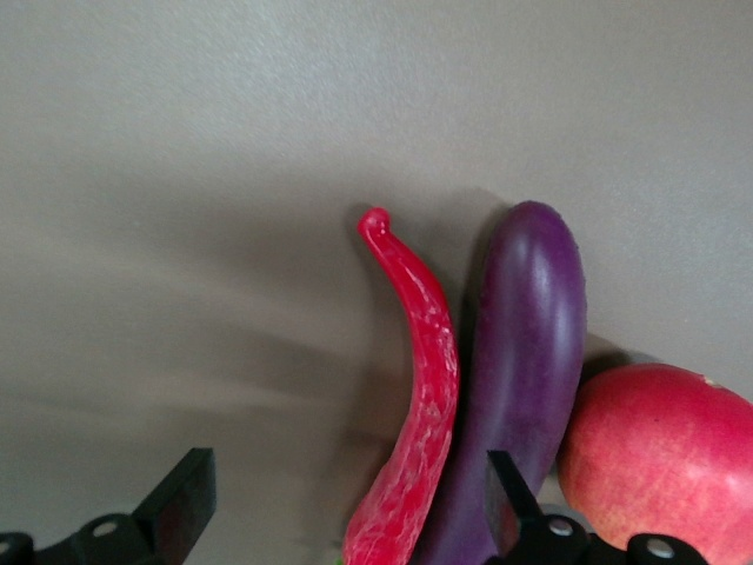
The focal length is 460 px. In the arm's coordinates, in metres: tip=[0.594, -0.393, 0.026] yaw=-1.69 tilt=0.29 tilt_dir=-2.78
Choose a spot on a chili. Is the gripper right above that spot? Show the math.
Chili: pixel (424, 389)
Where the gripper would land: (344, 401)
Gap right in the picture: about 0.031 m
Gap up in the picture: about 0.015 m
Picture right, in the arm's axes = (cos(yaw), sin(yaw)) = (cos(-1.69), sin(-1.69)) = (-0.119, -0.993)
Picture up, in the arm's axes = (-sin(yaw), cos(yaw)) = (0.993, -0.119)
Move = gap right * picture right + gap up * picture up = 0.031 * (-0.119, -0.993) + 0.015 * (0.993, -0.119) = (0.011, -0.033) m
Target = tip + move = (0.594, -0.393) + (0.011, -0.033) = (0.605, -0.426) m
Length of the move = sqrt(0.011^2 + (-0.033)^2) = 0.035 m
Lined up (within 0.02 m)? 0.035 >= 0.02, so no
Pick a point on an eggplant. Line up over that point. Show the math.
Eggplant: pixel (524, 341)
Where the gripper would land: (344, 401)
Gap right in the picture: about 0.063 m
Gap up in the picture: about 0.040 m
Picture right, in the arm's axes = (cos(yaw), sin(yaw)) = (cos(-1.69), sin(-1.69)) = (-0.119, -0.993)
Picture up, in the arm's axes = (-sin(yaw), cos(yaw)) = (0.993, -0.119)
Move = gap right * picture right + gap up * picture up = 0.063 * (-0.119, -0.993) + 0.040 * (0.993, -0.119) = (0.032, -0.067) m
Target = tip + move = (0.594, -0.393) + (0.032, -0.067) = (0.626, -0.460) m
Length of the move = sqrt(0.032^2 + (-0.067)^2) = 0.074 m
Lined up already (within 0.02 m)? 0.074 >= 0.02, so no
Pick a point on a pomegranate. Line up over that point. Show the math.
Pomegranate: pixel (659, 453)
Where the gripper would land: (344, 401)
Gap right in the picture: about 0.109 m
Gap up in the picture: about 0.001 m
Picture right, in the arm's axes = (cos(yaw), sin(yaw)) = (cos(-1.69), sin(-1.69)) = (-0.119, -0.993)
Picture up, in the arm's axes = (-sin(yaw), cos(yaw)) = (0.993, -0.119)
Move = gap right * picture right + gap up * picture up = 0.109 * (-0.119, -0.993) + 0.001 * (0.993, -0.119) = (-0.012, -0.108) m
Target = tip + move = (0.594, -0.393) + (-0.012, -0.108) = (0.582, -0.501) m
Length of the move = sqrt((-0.012)^2 + (-0.108)^2) = 0.109 m
Lined up already (within 0.02 m)? 0.109 >= 0.02, so no
